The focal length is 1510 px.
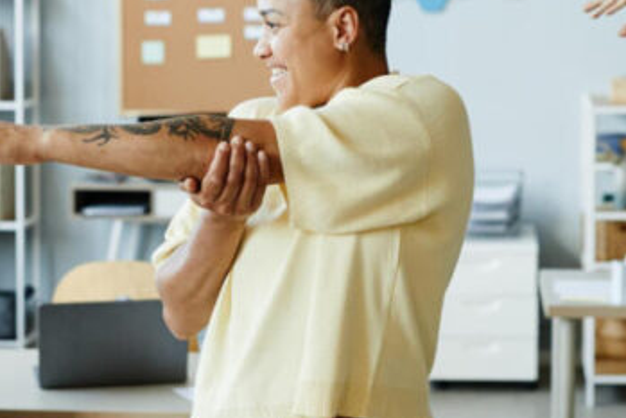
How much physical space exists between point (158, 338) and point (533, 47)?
3330mm

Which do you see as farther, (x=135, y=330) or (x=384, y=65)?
(x=135, y=330)

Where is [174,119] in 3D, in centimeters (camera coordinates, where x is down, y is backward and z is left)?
(-10, -165, 15)

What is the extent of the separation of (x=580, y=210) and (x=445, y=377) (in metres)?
0.95

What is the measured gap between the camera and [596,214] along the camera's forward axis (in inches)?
227

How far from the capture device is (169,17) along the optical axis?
6.20 metres

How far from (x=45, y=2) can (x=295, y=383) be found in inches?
186

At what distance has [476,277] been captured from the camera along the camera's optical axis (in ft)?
18.9

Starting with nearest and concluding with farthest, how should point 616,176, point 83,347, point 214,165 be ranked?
point 214,165
point 83,347
point 616,176

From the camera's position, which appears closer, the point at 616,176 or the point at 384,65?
the point at 384,65

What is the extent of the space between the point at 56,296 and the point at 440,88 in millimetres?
2127

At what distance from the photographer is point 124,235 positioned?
20.8 ft

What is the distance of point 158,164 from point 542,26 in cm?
474

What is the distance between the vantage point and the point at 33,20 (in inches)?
245

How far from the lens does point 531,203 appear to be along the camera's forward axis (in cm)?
623

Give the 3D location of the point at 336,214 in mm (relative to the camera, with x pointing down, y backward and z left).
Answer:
(6, -1719, -26)

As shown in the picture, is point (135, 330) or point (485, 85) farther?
point (485, 85)

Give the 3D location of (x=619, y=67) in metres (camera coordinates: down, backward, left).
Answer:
(-0.58, -6.14, -1.25)

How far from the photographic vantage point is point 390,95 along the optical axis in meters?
1.73

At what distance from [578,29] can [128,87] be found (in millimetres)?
1855

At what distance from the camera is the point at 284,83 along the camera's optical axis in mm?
1827

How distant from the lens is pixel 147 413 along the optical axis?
9.98 ft

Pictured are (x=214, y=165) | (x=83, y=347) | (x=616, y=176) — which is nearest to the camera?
(x=214, y=165)
